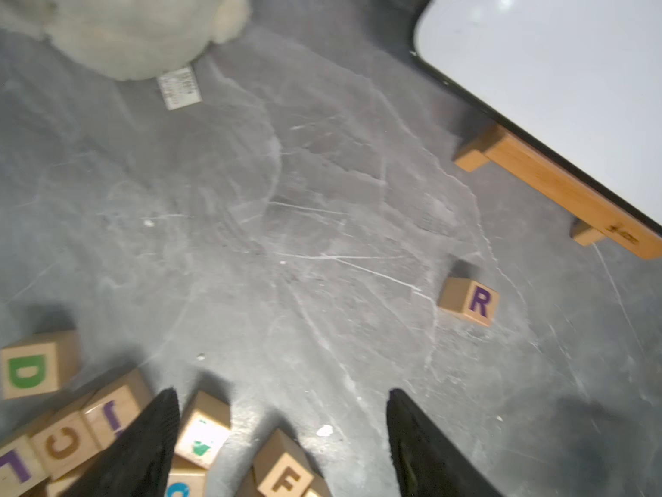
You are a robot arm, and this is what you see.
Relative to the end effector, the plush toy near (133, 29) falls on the left.
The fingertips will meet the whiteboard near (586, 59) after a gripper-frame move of eight inches to the right, four inches up and six inches forward.
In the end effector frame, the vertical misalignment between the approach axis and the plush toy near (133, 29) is five inches up.
